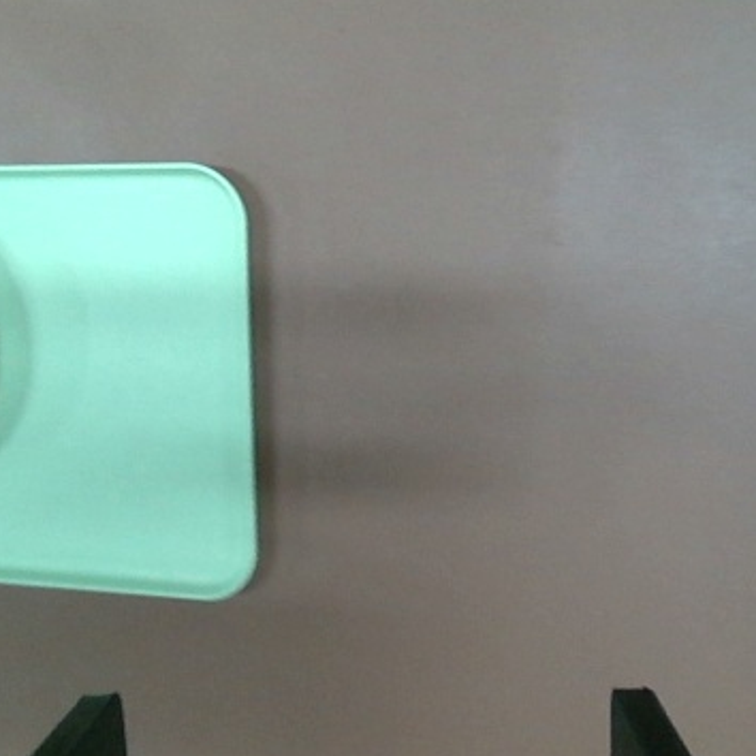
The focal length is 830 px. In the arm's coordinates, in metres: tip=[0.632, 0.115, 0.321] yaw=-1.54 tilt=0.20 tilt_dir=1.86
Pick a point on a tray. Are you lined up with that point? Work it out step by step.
Tray: pixel (99, 475)
Going straight down, the gripper lands at: (505, 414)
Error right in the image ≈ -0.256 m
Error up in the image ≈ -0.044 m
Image right, in the arm's axes = (cos(yaw), sin(yaw)) = (cos(-1.54), sin(-1.54)) = (0.031, -1.000)
Image up, in the arm's axes = (-sin(yaw), cos(yaw)) = (1.000, 0.031)
Move = error right × image right + error up × image up = -0.256 × (0.031, -1.000) + (-0.044) × (1.000, 0.031) = (-0.052, 0.255) m
Goal = tip + move = (0.632, 0.115) + (-0.052, 0.255) = (0.580, 0.370) m
Length of the move = √((-0.052)² + 0.255²) = 0.260 m
Lined up (within 0.02 m)? 0.260 ≥ 0.02, so no
